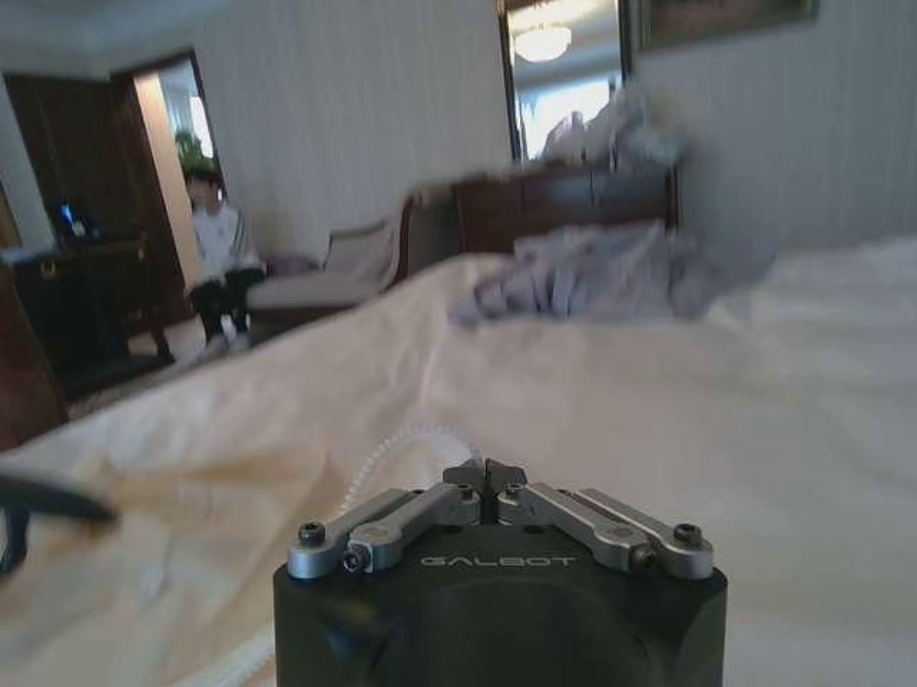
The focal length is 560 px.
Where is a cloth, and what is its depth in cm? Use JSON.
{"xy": [224, 239], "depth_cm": 367.2}
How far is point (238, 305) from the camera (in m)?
3.614
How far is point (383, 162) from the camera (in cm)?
376.2
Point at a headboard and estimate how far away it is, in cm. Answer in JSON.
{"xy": [502, 211], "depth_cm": 303.2}
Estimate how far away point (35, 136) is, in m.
3.992
